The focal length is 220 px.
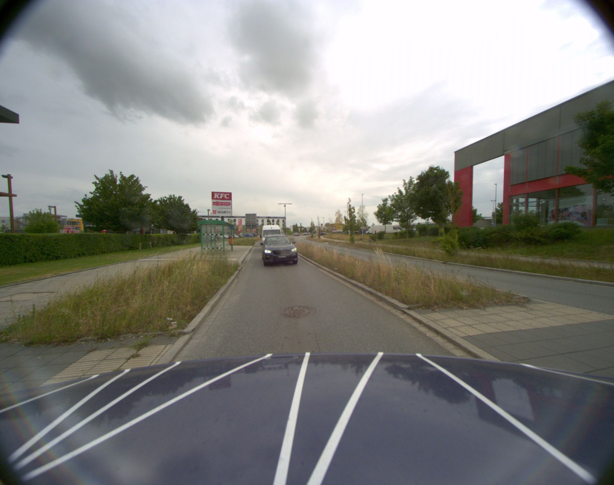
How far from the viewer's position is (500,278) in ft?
27.1

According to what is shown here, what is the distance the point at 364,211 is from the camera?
134ft

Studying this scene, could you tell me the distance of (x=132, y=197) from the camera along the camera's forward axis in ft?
56.7

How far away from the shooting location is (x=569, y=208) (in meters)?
18.5

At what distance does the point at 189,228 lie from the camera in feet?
88.5

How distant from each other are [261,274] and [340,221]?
45.0 m

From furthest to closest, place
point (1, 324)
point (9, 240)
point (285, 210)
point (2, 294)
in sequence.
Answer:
1. point (285, 210)
2. point (9, 240)
3. point (2, 294)
4. point (1, 324)

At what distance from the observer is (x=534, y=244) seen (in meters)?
15.0

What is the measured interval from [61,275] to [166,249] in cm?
1287

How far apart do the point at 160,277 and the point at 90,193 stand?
18.7m

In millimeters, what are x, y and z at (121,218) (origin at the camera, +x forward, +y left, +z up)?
(16816, 14528, 2024)

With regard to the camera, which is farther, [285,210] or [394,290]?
[285,210]

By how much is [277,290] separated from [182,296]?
2.71 m

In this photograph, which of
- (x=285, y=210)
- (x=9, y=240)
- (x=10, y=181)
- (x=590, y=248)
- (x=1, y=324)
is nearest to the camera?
(x=1, y=324)

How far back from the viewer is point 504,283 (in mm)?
7192

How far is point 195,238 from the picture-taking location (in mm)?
33672

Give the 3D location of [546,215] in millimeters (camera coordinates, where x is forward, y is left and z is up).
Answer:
(21525, -23827, 2975)

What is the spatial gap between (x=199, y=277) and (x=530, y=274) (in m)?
12.1

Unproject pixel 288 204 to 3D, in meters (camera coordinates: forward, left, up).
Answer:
(39.98, 3.70, 7.59)

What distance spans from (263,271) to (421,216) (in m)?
20.1

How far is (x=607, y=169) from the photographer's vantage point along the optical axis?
10.8m

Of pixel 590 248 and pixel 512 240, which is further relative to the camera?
pixel 512 240

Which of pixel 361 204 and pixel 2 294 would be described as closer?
pixel 2 294
